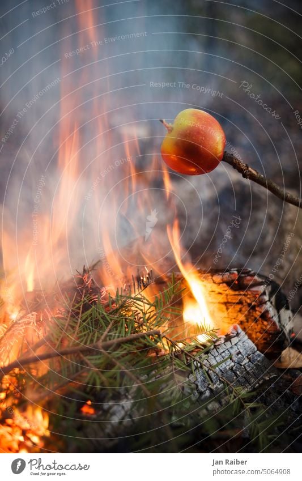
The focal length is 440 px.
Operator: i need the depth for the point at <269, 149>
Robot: Depth: 573 millimeters.
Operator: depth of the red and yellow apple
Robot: About 473 millimeters.
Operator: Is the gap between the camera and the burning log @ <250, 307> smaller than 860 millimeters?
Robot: yep
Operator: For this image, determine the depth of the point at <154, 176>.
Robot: 546 millimeters from the camera.
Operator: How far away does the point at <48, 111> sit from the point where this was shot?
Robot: Roughly 508 millimeters.
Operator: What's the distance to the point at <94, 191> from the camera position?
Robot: Approximately 525 millimeters.
